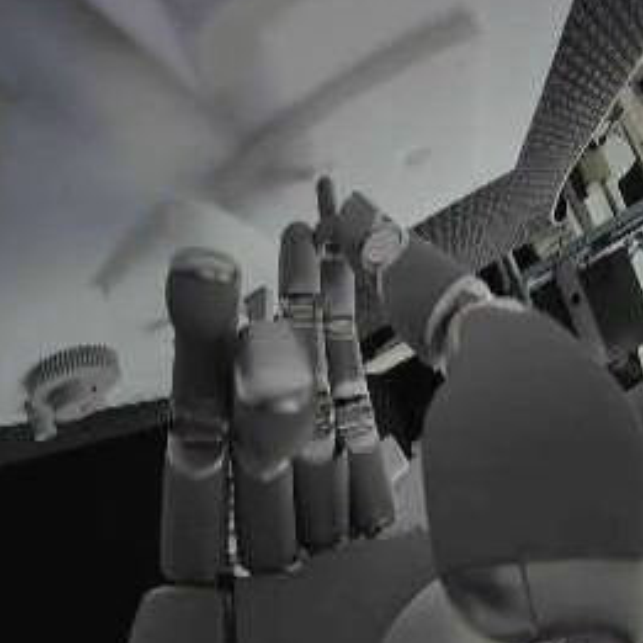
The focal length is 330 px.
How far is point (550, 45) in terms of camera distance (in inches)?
4.27

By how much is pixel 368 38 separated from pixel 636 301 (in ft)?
4.311

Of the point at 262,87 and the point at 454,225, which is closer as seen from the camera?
the point at 262,87

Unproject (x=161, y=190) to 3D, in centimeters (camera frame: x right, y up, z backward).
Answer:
(-6.0, 3.8, -11.5)

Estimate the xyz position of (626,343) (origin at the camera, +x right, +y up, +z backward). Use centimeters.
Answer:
(105.1, -5.2, -81.9)

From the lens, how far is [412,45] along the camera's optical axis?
9.6cm

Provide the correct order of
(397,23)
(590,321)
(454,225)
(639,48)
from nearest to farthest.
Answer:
(397,23) → (639,48) → (454,225) → (590,321)

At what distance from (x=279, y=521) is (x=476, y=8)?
0.144 metres

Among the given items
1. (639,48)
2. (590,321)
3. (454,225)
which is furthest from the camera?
(590,321)

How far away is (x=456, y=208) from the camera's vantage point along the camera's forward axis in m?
0.262

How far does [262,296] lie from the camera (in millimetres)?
208

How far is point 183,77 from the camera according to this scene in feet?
0.271

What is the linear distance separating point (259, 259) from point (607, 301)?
124.5 centimetres

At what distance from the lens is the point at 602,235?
33.15 inches

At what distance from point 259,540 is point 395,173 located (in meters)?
0.150

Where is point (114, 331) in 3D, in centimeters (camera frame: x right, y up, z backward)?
(-12.3, -0.3, -18.1)

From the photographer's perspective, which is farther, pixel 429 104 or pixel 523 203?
pixel 523 203

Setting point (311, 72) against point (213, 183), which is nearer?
point (311, 72)

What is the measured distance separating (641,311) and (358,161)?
1287mm

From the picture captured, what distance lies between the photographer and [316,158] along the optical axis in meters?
0.132

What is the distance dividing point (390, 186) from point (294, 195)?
59 millimetres

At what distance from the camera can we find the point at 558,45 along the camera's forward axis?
0.113 meters

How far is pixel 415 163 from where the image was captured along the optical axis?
0.167 metres
